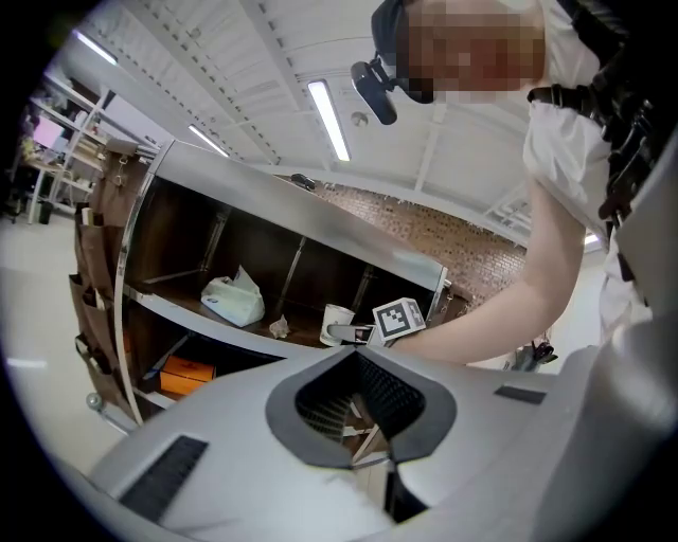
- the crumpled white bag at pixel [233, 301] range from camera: 0.3 m
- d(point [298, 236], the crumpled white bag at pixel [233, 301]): 0.4 m
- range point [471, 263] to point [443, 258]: 0.4 m
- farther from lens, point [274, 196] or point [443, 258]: point [443, 258]
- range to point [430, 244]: 2.1 m
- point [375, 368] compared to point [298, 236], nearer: point [375, 368]
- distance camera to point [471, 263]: 1.9 m
